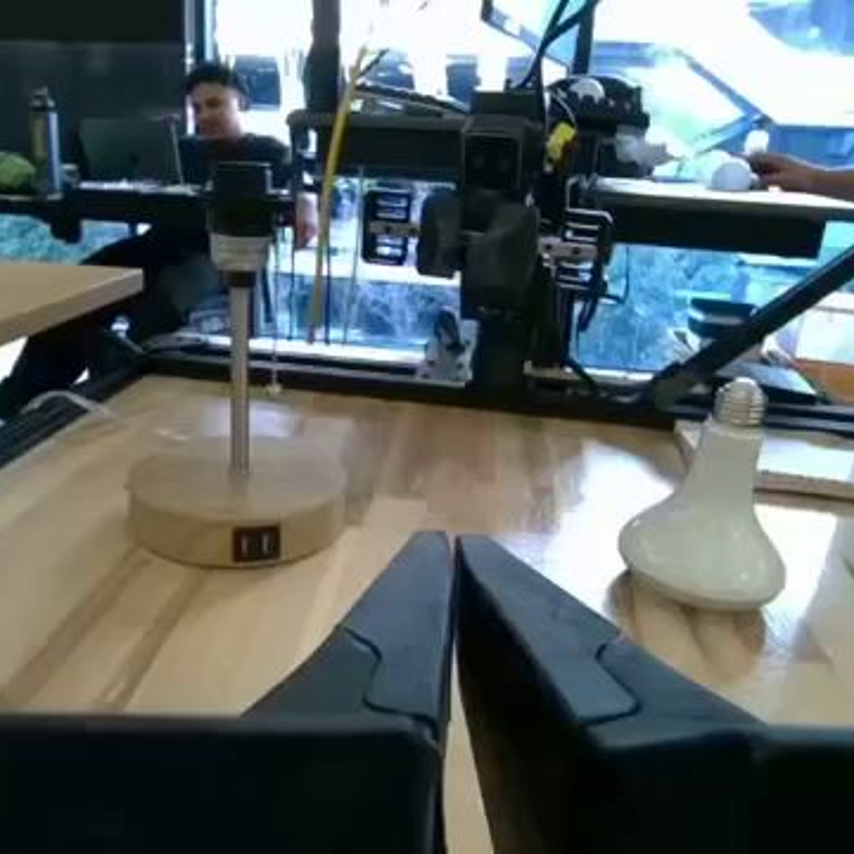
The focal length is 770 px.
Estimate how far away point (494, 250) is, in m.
0.539
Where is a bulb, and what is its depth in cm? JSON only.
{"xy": [696, 546], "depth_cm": 43.0}
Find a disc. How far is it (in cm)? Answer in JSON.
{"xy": [217, 518], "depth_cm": 44.1}
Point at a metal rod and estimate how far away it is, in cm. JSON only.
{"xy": [238, 292], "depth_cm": 46.0}
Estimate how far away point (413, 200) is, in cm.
59.5
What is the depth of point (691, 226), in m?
1.022
